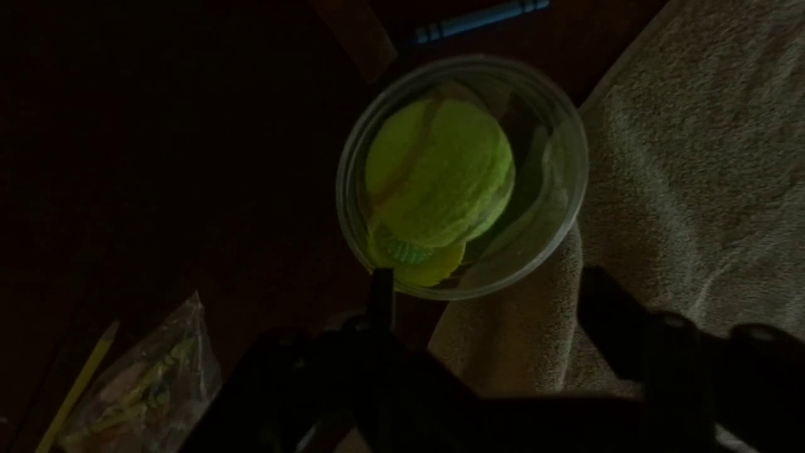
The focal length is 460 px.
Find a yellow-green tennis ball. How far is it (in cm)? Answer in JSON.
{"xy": [439, 169], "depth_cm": 16.9}
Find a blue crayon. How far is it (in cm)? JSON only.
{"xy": [481, 22], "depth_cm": 24.6}
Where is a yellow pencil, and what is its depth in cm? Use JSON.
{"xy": [78, 387], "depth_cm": 30.9}
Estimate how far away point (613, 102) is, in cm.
27.7
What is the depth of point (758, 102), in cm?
29.2
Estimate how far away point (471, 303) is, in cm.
33.0
